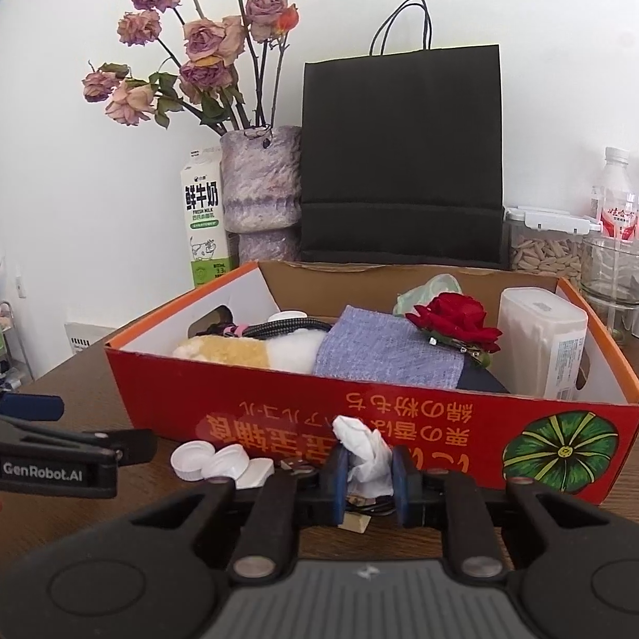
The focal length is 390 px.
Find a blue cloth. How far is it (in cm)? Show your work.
Location: (367, 346)
Edge pixels: (324, 339), (463, 360)
Span in pixels = sqrt((463 - 324)^2 + (360 - 339)^2) = 141 px
Actual span ≈ 9.5 cm
Distance from the camera = focal length * actual span / span in pixels = 390 * 9.5 / 141 = 26.3 cm
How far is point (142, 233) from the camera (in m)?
0.72
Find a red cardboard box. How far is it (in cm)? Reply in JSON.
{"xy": [575, 445], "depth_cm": 16.5}
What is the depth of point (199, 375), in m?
0.20
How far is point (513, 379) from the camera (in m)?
0.25
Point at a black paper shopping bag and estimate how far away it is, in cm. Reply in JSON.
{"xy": [401, 135], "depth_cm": 39.9}
